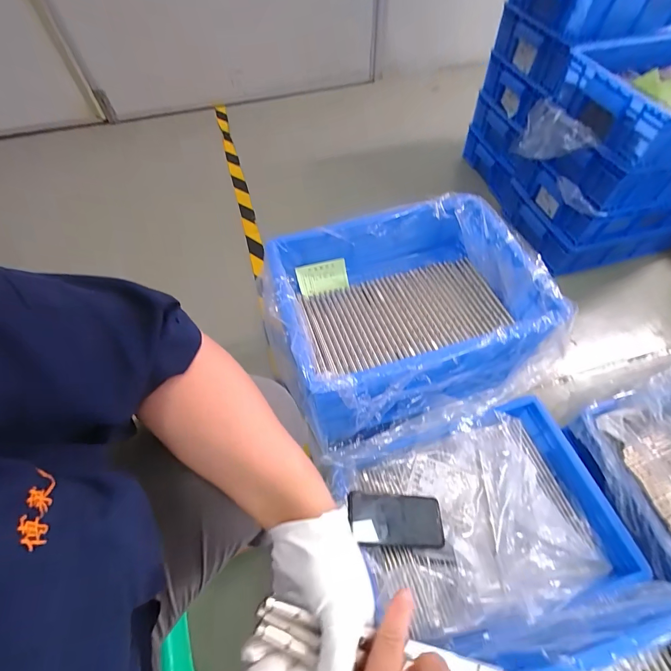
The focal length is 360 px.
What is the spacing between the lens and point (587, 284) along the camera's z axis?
972mm

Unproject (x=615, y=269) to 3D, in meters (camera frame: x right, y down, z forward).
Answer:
(0.784, -0.184, 1.003)

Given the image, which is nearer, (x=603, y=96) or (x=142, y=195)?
(x=603, y=96)

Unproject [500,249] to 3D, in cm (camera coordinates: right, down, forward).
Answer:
(28.7, -15.1, 62.6)

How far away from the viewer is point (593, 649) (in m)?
0.405

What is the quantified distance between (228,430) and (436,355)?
31.3 centimetres

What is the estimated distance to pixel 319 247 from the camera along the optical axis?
653 millimetres

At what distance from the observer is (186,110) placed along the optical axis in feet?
4.835

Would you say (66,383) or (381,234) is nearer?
(66,383)

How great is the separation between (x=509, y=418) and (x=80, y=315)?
0.667 meters

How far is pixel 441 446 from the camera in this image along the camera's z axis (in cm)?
65.8

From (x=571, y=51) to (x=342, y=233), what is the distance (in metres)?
0.675

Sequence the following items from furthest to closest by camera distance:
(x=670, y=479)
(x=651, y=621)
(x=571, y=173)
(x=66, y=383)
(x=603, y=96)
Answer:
(x=571, y=173)
(x=603, y=96)
(x=670, y=479)
(x=651, y=621)
(x=66, y=383)

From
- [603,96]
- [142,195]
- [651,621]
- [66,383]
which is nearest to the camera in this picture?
[66,383]

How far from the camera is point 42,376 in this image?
7.34 inches

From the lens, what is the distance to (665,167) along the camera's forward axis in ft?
2.373

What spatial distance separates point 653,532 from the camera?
1.808 feet

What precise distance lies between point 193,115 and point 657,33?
1553 mm

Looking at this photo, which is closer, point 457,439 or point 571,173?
point 457,439

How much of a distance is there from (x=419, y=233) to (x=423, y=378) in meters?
0.304

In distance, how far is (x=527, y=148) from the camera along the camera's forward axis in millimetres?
873

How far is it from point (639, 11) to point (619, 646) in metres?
1.155

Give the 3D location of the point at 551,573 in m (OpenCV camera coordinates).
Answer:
(0.329, 0.363, 0.546)
